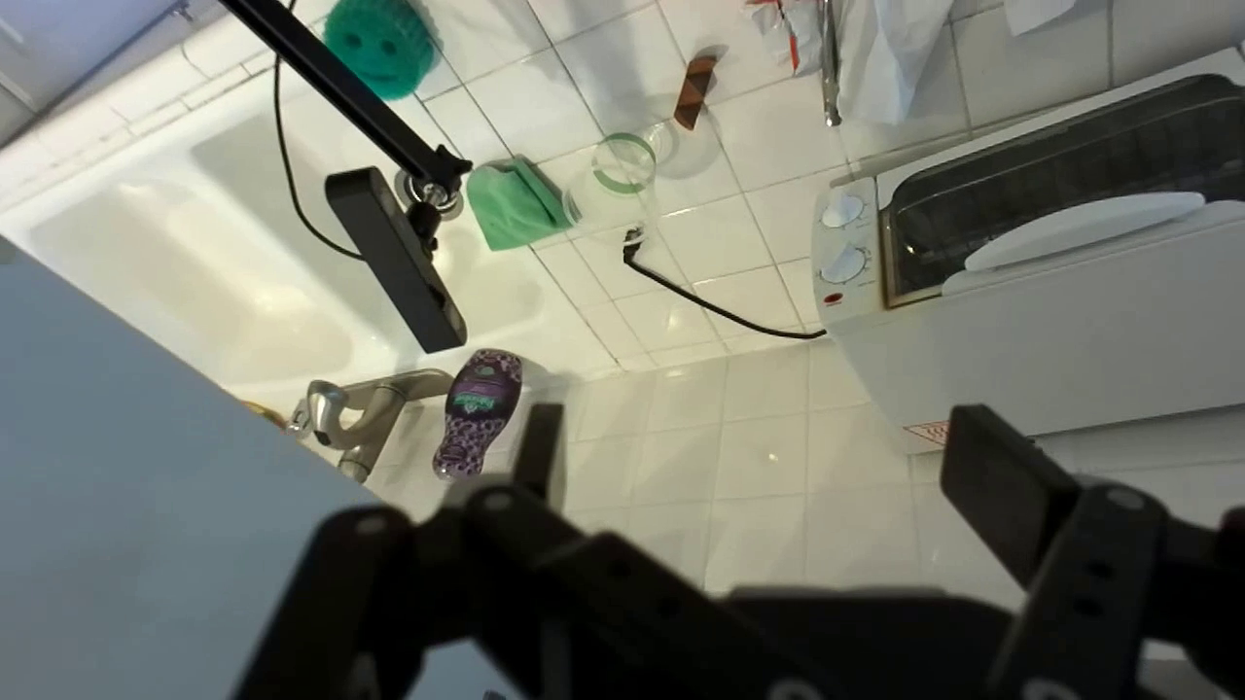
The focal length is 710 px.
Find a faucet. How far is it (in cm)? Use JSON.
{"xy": [382, 395], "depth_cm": 121.4}
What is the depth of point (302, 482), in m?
0.351
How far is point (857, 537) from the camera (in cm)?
74.7
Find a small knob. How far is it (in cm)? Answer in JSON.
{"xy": [844, 207], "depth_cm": 69.5}
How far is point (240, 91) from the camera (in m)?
0.810
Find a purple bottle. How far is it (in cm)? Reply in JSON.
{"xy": [481, 400], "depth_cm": 101.1}
